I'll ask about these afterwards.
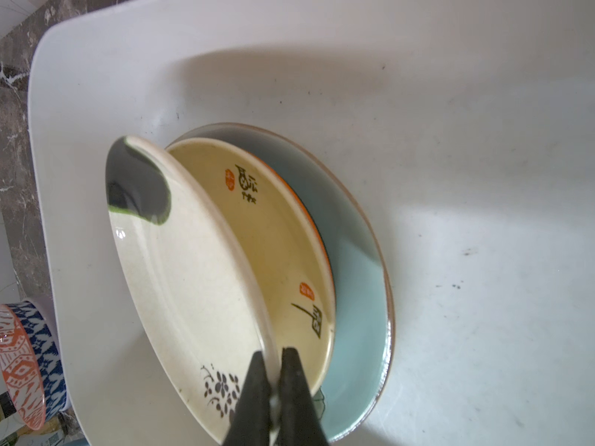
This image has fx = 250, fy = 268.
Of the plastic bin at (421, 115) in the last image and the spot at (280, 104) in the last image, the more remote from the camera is the spot at (280, 104) in the last image.
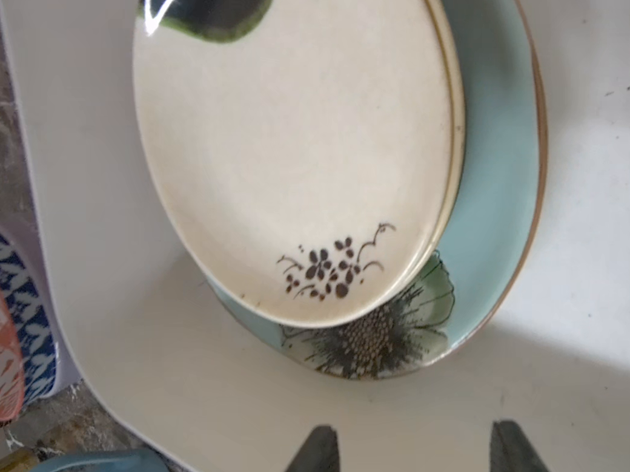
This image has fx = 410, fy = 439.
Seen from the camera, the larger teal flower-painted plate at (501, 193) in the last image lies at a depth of 14.0 cm.
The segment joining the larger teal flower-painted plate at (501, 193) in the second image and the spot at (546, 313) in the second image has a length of 5.0 cm.
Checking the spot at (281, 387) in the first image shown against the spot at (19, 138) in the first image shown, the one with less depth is the spot at (281, 387) in the first image shown.
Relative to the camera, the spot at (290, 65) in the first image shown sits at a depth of 13.7 cm.
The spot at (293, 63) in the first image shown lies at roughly 13.6 cm from the camera.
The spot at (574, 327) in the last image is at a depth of 14.2 cm.
